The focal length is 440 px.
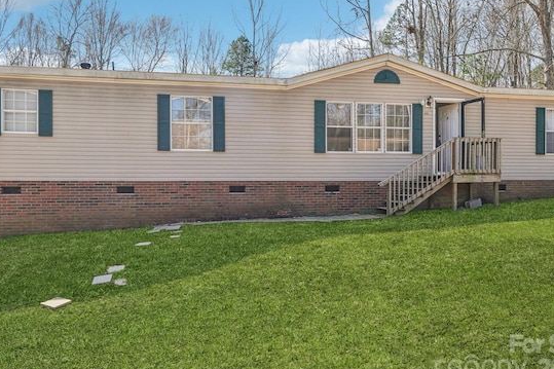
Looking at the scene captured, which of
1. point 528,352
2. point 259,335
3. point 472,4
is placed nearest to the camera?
point 528,352

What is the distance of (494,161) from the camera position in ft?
33.0

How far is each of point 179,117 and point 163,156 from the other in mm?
938

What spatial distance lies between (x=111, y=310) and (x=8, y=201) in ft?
18.5

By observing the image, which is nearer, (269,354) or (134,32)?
(269,354)

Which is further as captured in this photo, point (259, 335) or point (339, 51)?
point (339, 51)

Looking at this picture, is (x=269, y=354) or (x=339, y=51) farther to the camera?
(x=339, y=51)

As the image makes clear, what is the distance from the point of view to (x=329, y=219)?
31.4 feet

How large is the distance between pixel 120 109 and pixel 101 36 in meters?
15.4

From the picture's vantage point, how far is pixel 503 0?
19.8 meters

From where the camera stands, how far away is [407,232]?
7.33 meters

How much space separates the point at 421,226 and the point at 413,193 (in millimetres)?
2070

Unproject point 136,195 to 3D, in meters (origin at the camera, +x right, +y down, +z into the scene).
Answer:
(-3.08, 0.24, 9.65)

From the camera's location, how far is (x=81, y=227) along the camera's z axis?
9446 millimetres

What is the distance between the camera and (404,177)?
992cm

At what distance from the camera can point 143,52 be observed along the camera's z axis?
77.3 ft

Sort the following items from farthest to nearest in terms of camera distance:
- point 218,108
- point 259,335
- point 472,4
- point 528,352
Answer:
point 472,4, point 218,108, point 259,335, point 528,352

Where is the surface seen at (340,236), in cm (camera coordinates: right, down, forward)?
(107, 88, 732)

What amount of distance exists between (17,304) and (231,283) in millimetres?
2555

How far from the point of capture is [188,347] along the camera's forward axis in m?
4.00

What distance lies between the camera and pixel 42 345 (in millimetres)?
4190

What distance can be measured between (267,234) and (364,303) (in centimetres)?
328

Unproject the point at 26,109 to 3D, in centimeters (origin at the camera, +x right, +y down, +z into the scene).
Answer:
(-518, -155, 912)
